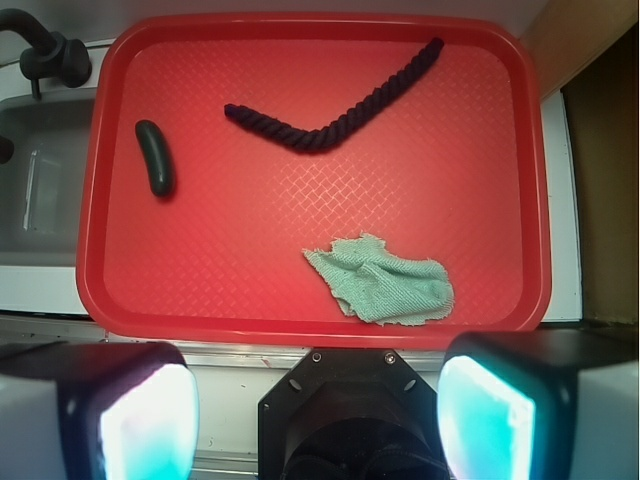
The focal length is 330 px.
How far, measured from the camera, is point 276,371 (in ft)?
0.890

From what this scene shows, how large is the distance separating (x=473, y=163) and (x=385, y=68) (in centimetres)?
11.6

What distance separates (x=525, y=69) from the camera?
0.273 meters

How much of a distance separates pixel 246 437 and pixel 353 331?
4.93 inches

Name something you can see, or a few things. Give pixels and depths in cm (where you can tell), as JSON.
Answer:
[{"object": "red tray", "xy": [320, 30], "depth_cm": 29.0}, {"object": "dark navy braided rope", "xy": [338, 130]}, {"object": "blue cloth", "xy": [379, 281], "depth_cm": 25.9}]

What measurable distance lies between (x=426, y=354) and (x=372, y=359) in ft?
0.151

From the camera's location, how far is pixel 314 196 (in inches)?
11.12

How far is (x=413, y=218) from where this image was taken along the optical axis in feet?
0.909

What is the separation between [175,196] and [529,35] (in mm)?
351

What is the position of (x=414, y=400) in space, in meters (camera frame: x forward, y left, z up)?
(0.244, -0.084, -0.118)

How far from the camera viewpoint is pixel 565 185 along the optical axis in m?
0.281

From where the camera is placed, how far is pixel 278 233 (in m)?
0.281

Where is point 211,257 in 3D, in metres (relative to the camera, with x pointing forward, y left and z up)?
(0.281, 0.079, -0.011)

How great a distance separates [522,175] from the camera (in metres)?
0.275

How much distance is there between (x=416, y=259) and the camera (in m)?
0.273
